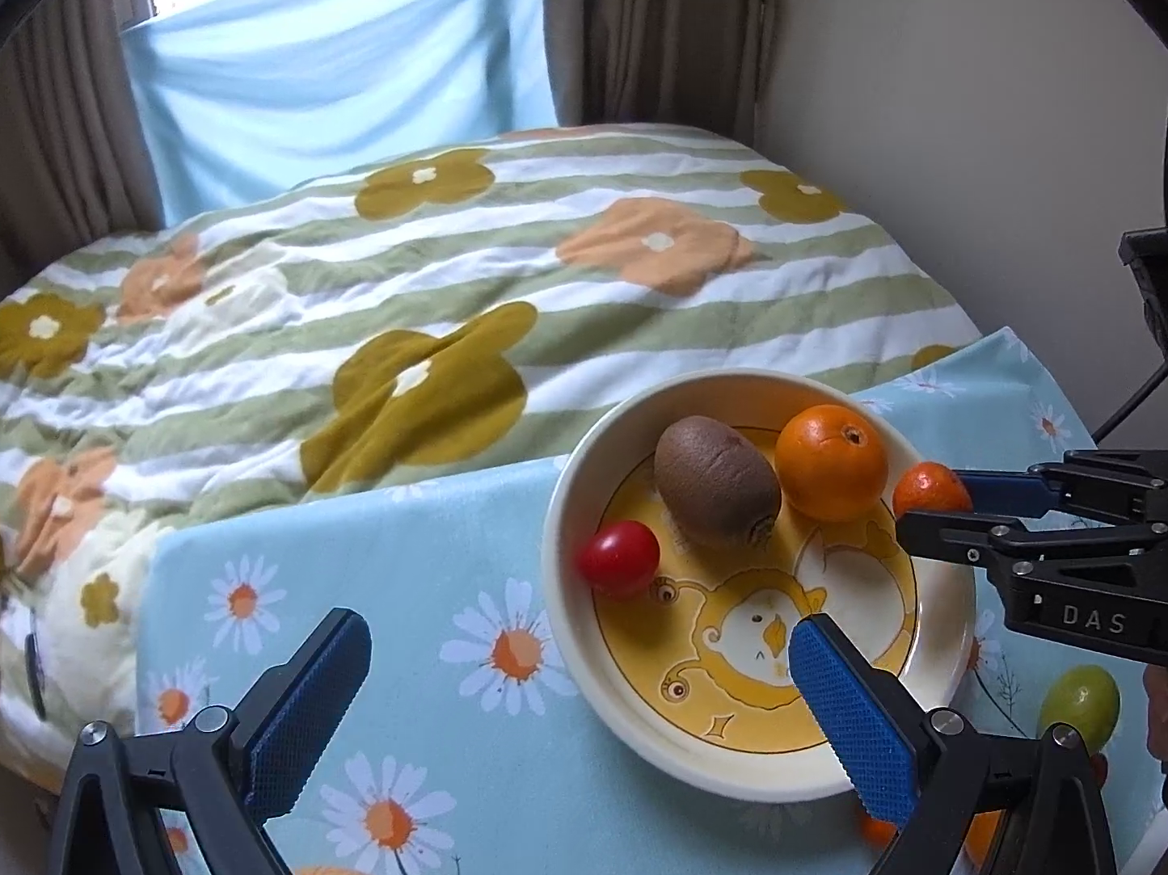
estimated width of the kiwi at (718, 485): 5.3 cm
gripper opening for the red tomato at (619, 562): 3.2 cm
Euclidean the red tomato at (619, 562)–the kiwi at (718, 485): 5.1 cm
